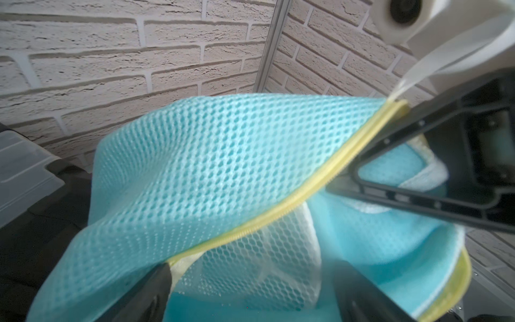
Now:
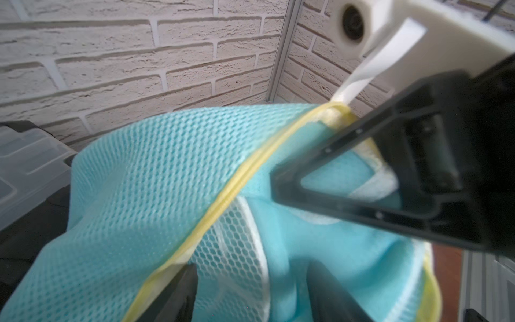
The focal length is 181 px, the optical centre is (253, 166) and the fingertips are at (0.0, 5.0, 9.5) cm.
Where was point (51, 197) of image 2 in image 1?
[33, 208]
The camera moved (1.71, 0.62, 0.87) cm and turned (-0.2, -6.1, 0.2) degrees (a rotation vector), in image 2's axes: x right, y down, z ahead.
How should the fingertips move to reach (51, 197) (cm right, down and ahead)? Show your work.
In image 1: (33, 208)
Lens distortion: small
With the camera's turn undone = (33, 208) rotated by (0.2, 6.1, -0.2) degrees = (76, 203)
Disparity in x = 76 − 51 = 25 px
Pixels from centre = 76 − 253 = -177 px
Depth = (focal length × move right − pixels from centre × move ahead) / disparity = (181 × 1.71 − (-177) × 0.87) / 25 = (309.51 − (-153.99)) / 25 = 463.5 / 25 = 18.5 cm
Right of the camera ≈ -20.7 cm
Down from the camera ≈ 3.0 cm
From the fingertips = (right, down, depth) − fingertips = (-20.7, 3.0, 18.5) − (0.0, 5.0, 9.5) = (-20.7, -2.0, 9.0) cm
Between the fingers? no
